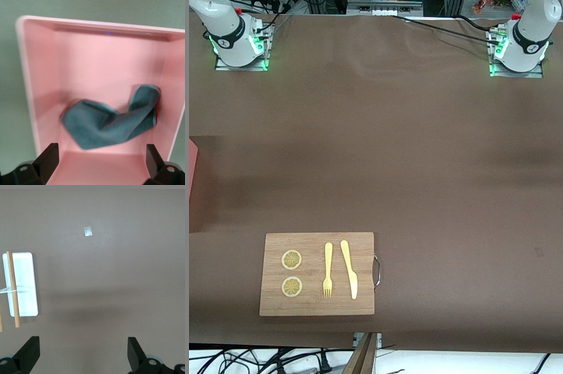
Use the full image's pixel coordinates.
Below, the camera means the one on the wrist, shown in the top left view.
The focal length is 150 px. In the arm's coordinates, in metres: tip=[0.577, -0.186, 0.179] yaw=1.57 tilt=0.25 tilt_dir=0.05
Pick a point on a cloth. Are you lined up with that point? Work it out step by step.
Cloth: pixel (113, 123)
Spot straight below the gripper: (106, 91)
Gap right in the picture ≈ 0.012 m
Gap up in the picture ≈ -0.060 m
Picture right, in the arm's axes = (cos(yaw), sin(yaw)) = (cos(1.57), sin(1.57)) = (0.001, 1.000)
Picture up, in the arm's axes = (-sin(yaw), cos(yaw)) = (-1.000, 0.001)
Move = gap right · picture right + gap up · picture up = 0.012 · (0.001, 1.000) + (-0.060) · (-1.000, 0.001) = (0.060, 0.012) m
Goal = tip + move = (0.577, -0.186) + (0.060, 0.012) = (0.637, -0.174) m
Distance to move = √(0.060² + 0.012²) = 0.061 m
Lined up (within 0.02 m)? 0.061 ≥ 0.02, so no
